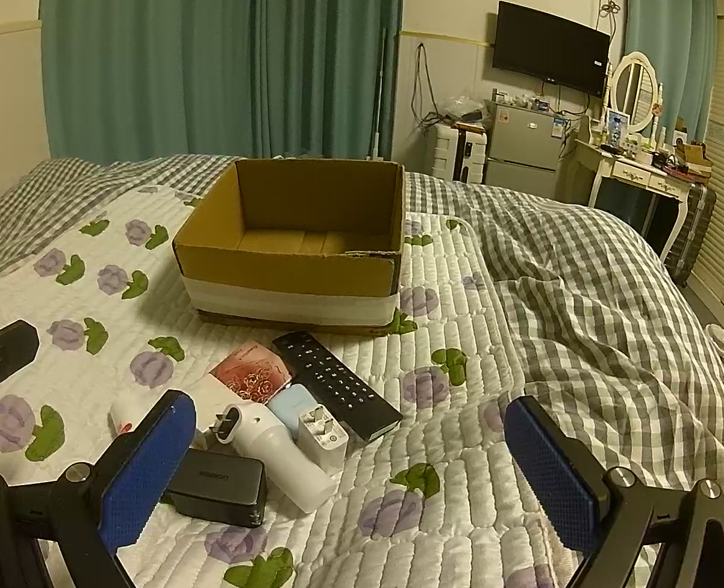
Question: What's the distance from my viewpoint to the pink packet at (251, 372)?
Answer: 33.7 cm

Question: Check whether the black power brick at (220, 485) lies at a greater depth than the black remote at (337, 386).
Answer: no

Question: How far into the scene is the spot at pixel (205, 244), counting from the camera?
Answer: 39.3 cm

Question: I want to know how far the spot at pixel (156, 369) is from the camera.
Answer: 31.8 cm

